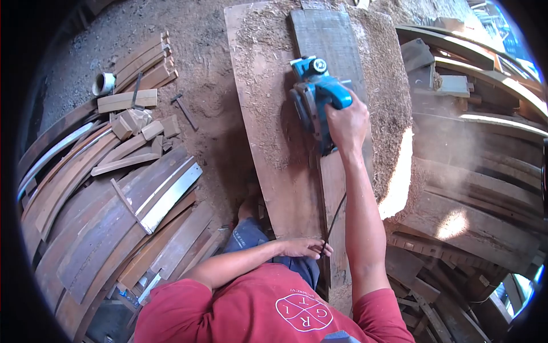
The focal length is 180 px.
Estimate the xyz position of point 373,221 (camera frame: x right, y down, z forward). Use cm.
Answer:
(17.2, 8.5, 31.6)

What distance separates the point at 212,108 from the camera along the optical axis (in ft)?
3.35

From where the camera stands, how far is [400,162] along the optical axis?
0.59 m

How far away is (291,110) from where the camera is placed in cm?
47.4

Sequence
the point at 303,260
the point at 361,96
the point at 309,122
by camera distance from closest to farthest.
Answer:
the point at 309,122, the point at 361,96, the point at 303,260

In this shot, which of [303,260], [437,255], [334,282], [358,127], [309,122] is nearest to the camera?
[358,127]

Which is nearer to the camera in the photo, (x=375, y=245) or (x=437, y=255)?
(x=375, y=245)

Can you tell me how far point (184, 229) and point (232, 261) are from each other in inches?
31.38

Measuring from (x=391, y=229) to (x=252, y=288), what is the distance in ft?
4.01

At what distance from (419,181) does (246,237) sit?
1.00 metres

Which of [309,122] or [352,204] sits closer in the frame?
[352,204]

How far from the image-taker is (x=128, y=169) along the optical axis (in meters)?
0.69

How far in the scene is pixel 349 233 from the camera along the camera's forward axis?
34.7 cm

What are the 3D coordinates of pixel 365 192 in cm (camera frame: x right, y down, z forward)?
(15.3, 2.8, 31.7)

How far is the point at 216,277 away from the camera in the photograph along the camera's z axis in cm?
35.0

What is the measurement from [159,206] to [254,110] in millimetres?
787

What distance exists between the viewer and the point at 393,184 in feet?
2.04

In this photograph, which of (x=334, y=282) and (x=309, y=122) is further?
(x=334, y=282)

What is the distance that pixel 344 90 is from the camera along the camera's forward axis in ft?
1.02

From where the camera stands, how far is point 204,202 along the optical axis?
1.18 m

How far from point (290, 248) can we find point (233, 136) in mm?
920

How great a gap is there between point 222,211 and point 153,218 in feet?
1.88

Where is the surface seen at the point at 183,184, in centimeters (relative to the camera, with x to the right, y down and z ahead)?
(-64.3, 3.8, 96.2)
